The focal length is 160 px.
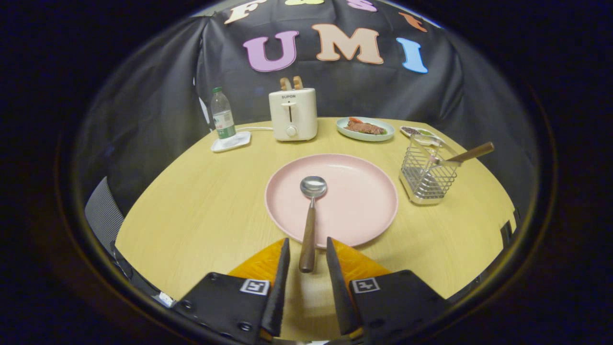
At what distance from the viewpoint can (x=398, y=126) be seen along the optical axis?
1.896ft

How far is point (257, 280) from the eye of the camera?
66 millimetres

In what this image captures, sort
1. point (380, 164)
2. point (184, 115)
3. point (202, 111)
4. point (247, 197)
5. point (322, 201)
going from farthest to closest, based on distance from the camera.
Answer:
1. point (202, 111)
2. point (184, 115)
3. point (380, 164)
4. point (247, 197)
5. point (322, 201)

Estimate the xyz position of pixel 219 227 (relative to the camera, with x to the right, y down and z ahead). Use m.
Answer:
(-0.142, 0.088, 0.207)

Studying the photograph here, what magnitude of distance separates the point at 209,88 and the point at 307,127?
0.750 metres

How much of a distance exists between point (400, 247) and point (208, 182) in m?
0.401

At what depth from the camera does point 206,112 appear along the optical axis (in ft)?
2.373

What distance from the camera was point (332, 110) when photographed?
29.76 inches

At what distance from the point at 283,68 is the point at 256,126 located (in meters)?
0.394

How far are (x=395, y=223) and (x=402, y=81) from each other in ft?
2.813

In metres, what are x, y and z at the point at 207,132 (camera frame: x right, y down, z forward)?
(-0.661, -0.342, 0.820)

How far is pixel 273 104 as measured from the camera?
0.375 meters

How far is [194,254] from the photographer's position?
0.516 feet

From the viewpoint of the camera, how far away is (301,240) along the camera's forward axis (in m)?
0.168

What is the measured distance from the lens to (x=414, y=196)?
218 millimetres

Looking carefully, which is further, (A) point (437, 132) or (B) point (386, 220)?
(A) point (437, 132)

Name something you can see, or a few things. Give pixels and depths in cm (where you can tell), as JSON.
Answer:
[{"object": "wire cutlery holder", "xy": [427, 175]}, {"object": "pale green dish", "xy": [365, 137], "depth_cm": 41.9}, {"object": "cream toaster", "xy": [292, 115], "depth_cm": 38.9}, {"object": "pink plate", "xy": [354, 211], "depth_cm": 22.6}, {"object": "fork", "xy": [467, 154]}, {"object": "spoon", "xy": [310, 215], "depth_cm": 19.2}]

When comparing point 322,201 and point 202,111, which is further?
point 202,111
